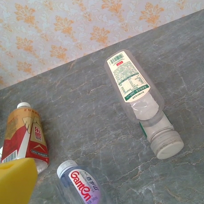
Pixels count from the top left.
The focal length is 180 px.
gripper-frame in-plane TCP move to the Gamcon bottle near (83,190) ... 5.0 cm to the left, 12.3 cm down
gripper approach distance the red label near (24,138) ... 18.5 cm
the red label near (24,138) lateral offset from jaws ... 17.8 cm to the left
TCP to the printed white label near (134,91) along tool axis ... 17.1 cm
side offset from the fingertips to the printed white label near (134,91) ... 1.7 cm to the right
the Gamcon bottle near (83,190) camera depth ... 21.8 cm
